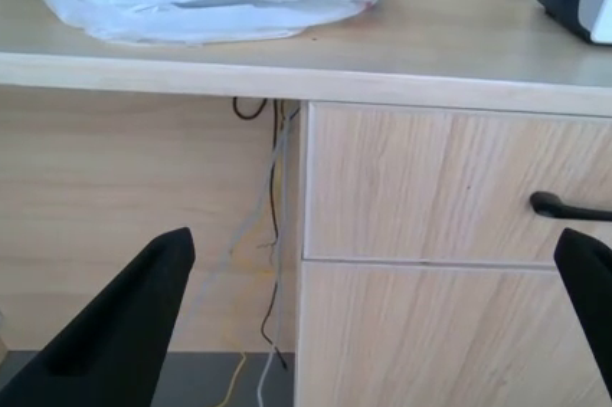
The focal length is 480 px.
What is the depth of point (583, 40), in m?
0.341
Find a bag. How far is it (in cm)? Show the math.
Pixel: (131, 17)
Opposite edges: (61, 19), (342, 19)
Span in pixels = 342 − 61 = 281 px
Real span ≈ 16.7 cm
Depth = focal length × real span / span in pixels = 480 × 16.7 / 281 = 28.5 cm
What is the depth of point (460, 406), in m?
0.529
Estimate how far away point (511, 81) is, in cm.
27.5
